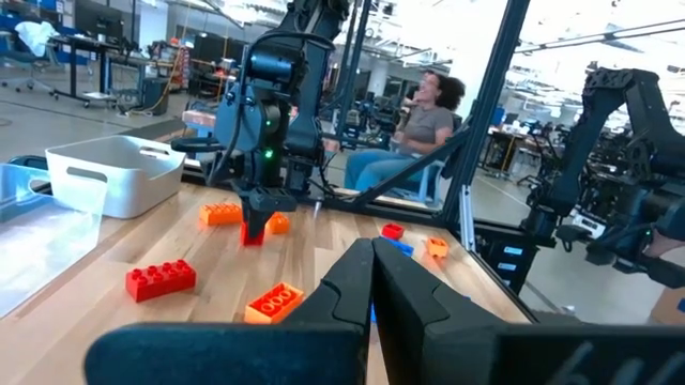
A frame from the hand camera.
For the red block at [161, 279], the width is 0.034 m.
In this photo, of the red block at [161, 279] and the orange two-by-four studded brick at [279, 224], the more distant one is the orange two-by-four studded brick.
Measured in 3D, the distance from the orange two-by-four studded brick at [279, 224] to the orange block at [272, 306] is 0.238 m.
